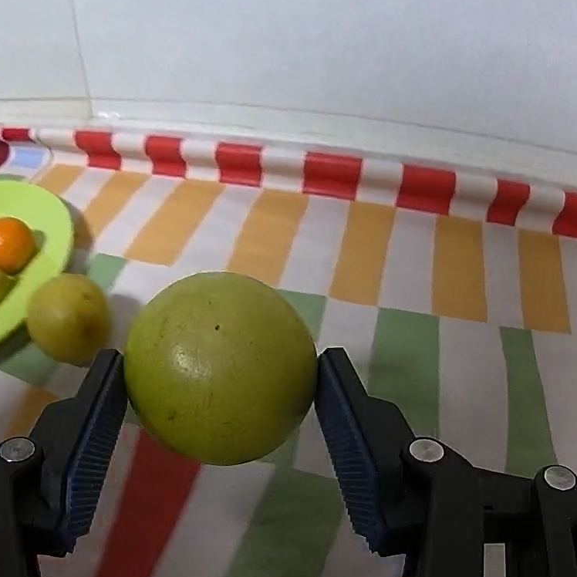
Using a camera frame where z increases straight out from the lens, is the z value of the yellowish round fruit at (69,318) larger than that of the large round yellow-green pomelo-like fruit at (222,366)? yes
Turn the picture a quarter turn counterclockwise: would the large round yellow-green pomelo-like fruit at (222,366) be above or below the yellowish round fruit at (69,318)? above
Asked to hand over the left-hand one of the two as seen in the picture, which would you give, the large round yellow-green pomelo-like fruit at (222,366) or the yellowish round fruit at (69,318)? the yellowish round fruit
